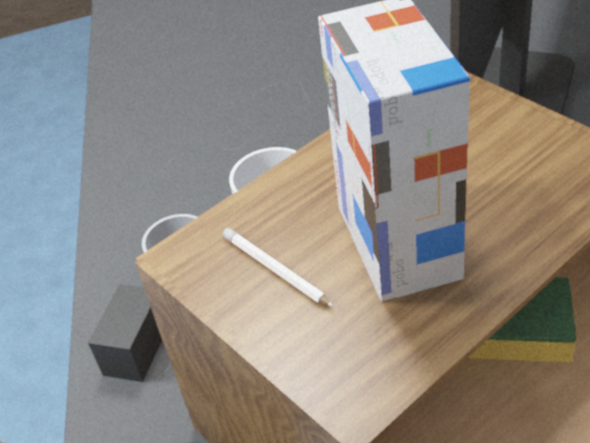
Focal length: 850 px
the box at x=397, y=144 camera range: 497 mm
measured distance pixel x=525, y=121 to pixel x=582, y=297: 155 mm
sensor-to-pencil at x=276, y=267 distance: 615 mm
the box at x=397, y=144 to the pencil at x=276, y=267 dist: 160 mm
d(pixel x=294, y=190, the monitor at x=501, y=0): 431 mm
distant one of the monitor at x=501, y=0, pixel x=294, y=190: the monitor at x=501, y=0
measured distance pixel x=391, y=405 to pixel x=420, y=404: 130 mm
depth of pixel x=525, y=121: 713 mm
